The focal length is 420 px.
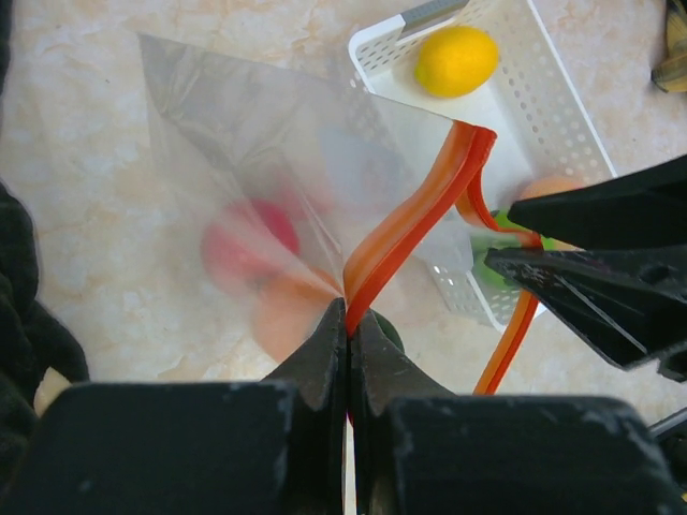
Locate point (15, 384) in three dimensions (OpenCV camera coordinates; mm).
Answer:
(-239, 91, 297)

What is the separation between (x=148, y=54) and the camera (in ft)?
1.244

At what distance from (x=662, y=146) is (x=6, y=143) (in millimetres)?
748

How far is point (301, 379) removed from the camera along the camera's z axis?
8.1 centimetres

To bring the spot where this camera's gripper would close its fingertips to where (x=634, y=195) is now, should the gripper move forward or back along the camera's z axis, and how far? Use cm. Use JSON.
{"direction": "forward", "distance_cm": 2.5}

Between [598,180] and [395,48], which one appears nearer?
[395,48]

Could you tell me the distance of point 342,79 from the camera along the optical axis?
0.430 metres

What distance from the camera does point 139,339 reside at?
1.189 feet

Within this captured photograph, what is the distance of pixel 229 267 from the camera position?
0.381 meters

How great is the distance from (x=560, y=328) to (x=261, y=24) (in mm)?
470

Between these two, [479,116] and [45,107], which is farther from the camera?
[479,116]

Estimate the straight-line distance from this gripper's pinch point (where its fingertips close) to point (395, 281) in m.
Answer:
0.293

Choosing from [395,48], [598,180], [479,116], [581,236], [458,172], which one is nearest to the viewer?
[458,172]

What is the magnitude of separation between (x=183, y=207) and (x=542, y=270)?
0.310 metres

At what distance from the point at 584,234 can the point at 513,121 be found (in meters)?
0.332

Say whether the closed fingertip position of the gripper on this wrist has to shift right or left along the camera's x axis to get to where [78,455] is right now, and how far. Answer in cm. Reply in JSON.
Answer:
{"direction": "left", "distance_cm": 2.1}

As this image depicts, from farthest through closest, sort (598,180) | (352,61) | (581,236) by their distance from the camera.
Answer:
(598,180) > (352,61) > (581,236)

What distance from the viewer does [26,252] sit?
32.4cm

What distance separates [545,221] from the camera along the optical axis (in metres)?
0.209

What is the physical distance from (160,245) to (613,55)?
1.993ft

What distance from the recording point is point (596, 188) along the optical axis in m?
0.189

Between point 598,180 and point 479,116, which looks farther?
point 479,116

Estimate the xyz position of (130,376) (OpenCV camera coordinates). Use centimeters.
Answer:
(-18.8, 10.2, 35.8)

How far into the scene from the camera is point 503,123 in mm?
489

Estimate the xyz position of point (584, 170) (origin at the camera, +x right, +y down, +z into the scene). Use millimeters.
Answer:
(253, -95, 447)

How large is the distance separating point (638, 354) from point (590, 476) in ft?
0.603

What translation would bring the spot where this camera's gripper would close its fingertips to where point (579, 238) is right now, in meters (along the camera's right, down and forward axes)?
(0.113, -0.029, 0.056)
